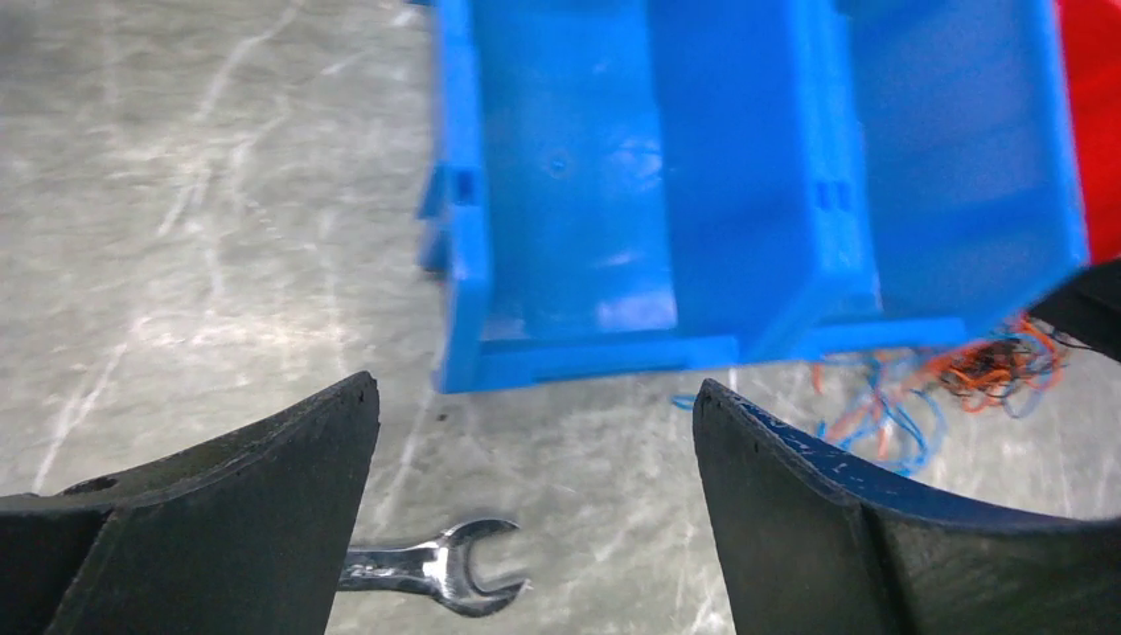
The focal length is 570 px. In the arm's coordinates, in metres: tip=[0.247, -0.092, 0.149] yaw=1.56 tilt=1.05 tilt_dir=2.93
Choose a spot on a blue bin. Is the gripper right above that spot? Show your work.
Blue bin: at (760, 179)
Going straight down, the gripper lands at: (471, 389)
Offset right in the image ~ 0.117 m
Offset up in the image ~ 0.092 m
Image right, in the arm's axes = (cos(yaw), sin(yaw)) = (cos(1.56), sin(1.56)) = (0.011, 1.000)
Image up, in the arm's axes = (-sin(yaw), cos(yaw)) = (-1.000, 0.011)
Move = offset right * image right + offset up * image up = 0.117 * (0.011, 1.000) + 0.092 * (-1.000, 0.011) = (-0.091, 0.118) m
Target = tip + move = (0.247, -0.092) + (-0.091, 0.118) = (0.156, 0.026) m
Length of the move = sqrt((-0.091)**2 + 0.118**2) = 0.149 m
Lined up (within 0.02 m)? 0.149 >= 0.02, so no
